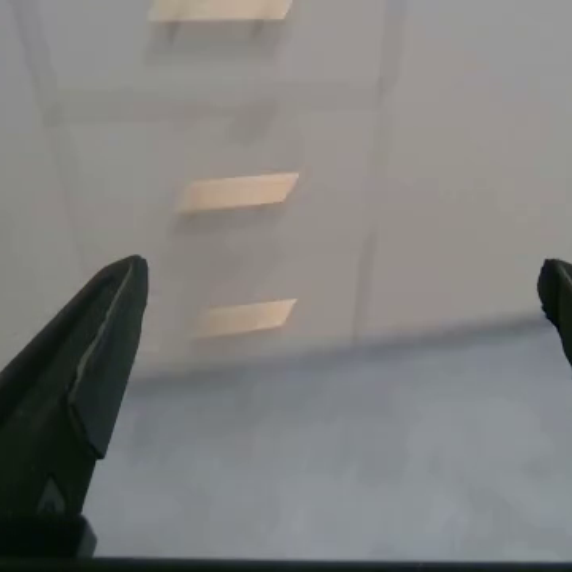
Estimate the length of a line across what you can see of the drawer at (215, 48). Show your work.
Real size ≈ 37.2 cm
Opposite edges: (46, 48), (380, 48)
Size in pixels = 380 - 46 = 334 px
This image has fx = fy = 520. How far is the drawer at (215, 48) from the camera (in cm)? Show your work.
Depth = focal length * real size / size in pixels = 520 * 37.2 / 334 = 57.9 cm
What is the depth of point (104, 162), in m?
0.621
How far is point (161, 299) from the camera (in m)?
0.758
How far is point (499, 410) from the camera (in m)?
0.948
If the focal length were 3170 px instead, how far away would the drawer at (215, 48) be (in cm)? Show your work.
Depth = focal length * real size / size in pixels = 3170 * 37.2 / 334 = 353.1 cm
